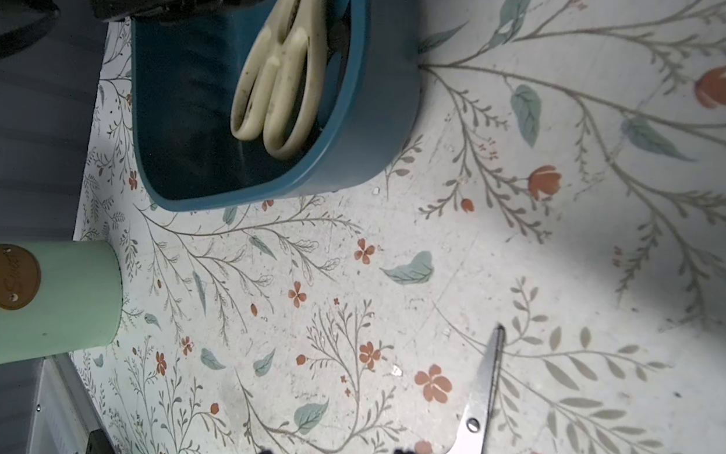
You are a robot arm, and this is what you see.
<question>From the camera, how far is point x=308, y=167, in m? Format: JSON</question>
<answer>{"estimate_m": 0.141}</answer>
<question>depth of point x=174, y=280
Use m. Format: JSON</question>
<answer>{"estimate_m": 0.314}</answer>
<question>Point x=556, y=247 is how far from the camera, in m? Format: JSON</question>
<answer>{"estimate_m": 0.153}</answer>
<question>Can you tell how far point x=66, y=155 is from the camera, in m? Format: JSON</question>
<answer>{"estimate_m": 0.461}</answer>
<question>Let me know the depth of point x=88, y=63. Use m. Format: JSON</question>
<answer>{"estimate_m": 0.446}</answer>
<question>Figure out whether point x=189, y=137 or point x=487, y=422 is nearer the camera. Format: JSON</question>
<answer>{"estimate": "point x=487, y=422"}</answer>
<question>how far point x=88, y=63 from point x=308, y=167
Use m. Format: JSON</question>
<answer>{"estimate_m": 0.456}</answer>
